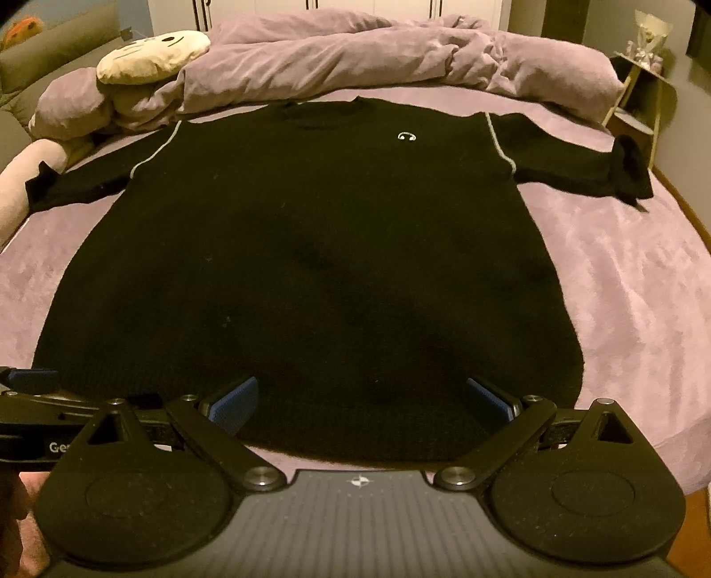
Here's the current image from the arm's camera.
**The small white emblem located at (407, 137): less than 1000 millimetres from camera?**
yes

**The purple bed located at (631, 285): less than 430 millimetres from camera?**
yes

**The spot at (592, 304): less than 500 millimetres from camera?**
yes

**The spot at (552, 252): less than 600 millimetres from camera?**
yes

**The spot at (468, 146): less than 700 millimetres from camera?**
yes

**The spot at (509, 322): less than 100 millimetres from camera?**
no

